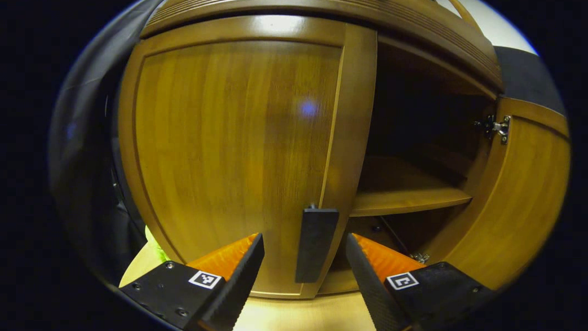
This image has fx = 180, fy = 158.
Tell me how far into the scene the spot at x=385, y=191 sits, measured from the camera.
I'd estimate 0.226 metres.
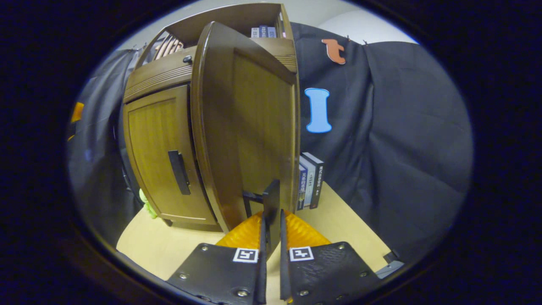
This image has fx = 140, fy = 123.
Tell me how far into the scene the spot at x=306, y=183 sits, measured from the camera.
I'd estimate 0.291 metres.
